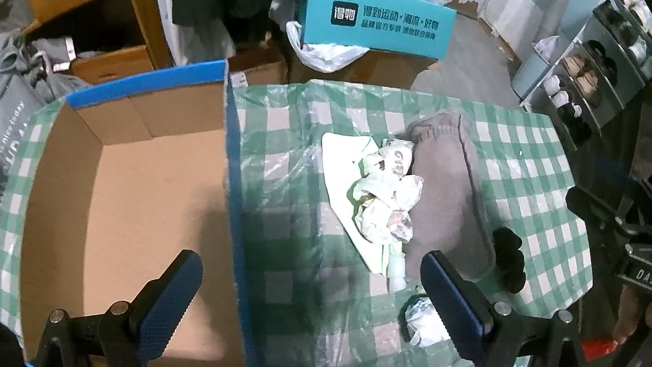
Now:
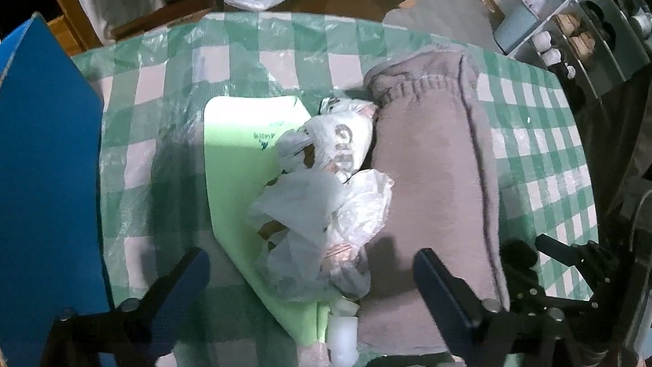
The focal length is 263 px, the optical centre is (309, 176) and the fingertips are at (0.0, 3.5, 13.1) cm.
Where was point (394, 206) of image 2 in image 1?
[423, 192]
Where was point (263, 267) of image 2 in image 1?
[359, 220]
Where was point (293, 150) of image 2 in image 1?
[373, 163]
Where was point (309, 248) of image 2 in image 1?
[384, 208]
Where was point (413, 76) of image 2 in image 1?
[433, 126]
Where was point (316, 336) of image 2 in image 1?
[381, 268]
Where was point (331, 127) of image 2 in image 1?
[392, 152]
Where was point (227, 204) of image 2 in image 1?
[336, 190]
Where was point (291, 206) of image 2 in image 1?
[376, 186]
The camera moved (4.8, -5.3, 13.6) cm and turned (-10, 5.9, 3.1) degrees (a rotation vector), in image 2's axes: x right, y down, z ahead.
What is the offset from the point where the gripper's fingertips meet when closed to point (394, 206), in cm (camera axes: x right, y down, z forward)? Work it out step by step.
In image 1: (423, 192)
Lens distortion: small
With the camera's turn undone = (423, 192) rotated by (10, -5.9, -3.1) degrees = (392, 141)
Disparity in y = 141 − 206 = -65 px
Pixels from centre = 141 − 176 = -35 px
Depth = (focal length × move down − pixels from centre × move ahead) ÷ disparity = (263 × (-5.3) − (-35) × 13.6) ÷ (-65) = (-1393.9 − (-476)) ÷ (-65) = -917.9 ÷ (-65) = 14.1 cm
Right of the camera ≈ 4.7 cm
Down from the camera ≈ 1.7 cm
From the fingertips = (right, down, depth) − fingertips = (4.7, 1.7, 14.1) − (0.0, 3.5, 13.1) = (4.7, -1.8, 1.0) cm
Would closing now pinch that exact spot? maybe
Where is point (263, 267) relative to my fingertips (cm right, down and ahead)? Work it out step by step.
In image 1: (359, 220)
Lens distortion: small
With the camera's turn undone = (359, 220) rotated by (10, -5.9, -3.1) degrees = (332, 171)
Disparity in y = 171 − 267 = -96 px
Pixels from centre = 171 − 176 = -5 px
Depth = (focal length × move down − pixels from centre × move ahead) ÷ disparity = (263 × (-5.3) − (-5) × 13.6) ÷ (-96) = (-1393.9 − (-68)) ÷ (-96) = -1325.9 ÷ (-96) = 13.8 cm
Right of the camera ≈ -2.6 cm
Down from the camera ≈ 5.1 cm
From the fingertips = (right, down, depth) − fingertips = (-2.6, 5.1, 13.8) − (0.0, 3.5, 13.1) = (-2.6, 1.6, 0.7) cm
Would closing now pinch that exact spot? maybe
